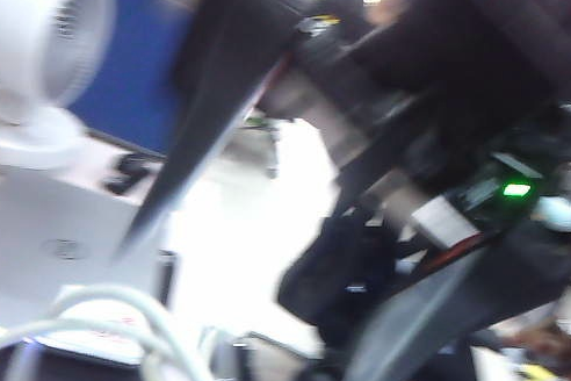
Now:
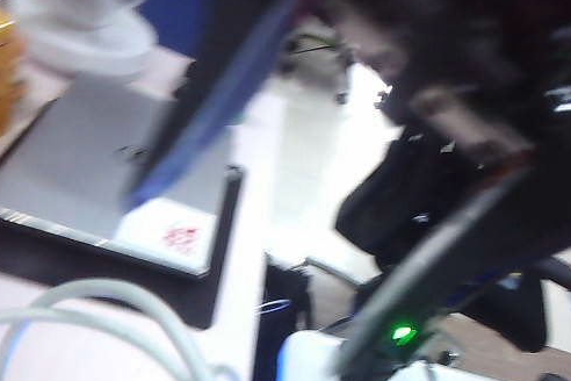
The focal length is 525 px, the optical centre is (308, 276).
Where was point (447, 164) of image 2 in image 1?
[374, 238]
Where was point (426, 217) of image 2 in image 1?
[362, 288]
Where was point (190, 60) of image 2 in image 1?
[123, 153]
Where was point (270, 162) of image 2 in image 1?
[206, 245]
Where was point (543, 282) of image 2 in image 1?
[472, 348]
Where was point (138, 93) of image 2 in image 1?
[70, 186]
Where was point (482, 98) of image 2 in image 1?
moved
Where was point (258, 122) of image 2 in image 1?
[193, 207]
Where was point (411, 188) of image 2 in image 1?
[345, 262]
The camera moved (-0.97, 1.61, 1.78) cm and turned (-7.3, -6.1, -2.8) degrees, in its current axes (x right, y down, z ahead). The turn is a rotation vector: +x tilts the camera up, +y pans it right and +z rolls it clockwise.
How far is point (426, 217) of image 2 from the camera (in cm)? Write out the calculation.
In image 1: (362, 288)
Lens distortion: small
Corrected for the turn = (362, 288) rotated by (7.3, 6.1, 2.8) degrees = (421, 225)
Shift in y = 225 - 217 = 8 px, too small to triangulate
Depth ≈ 126.6 cm
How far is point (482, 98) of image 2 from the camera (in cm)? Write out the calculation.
In image 1: it moved, so can't triangulate
Depth ≈ 15.4 cm
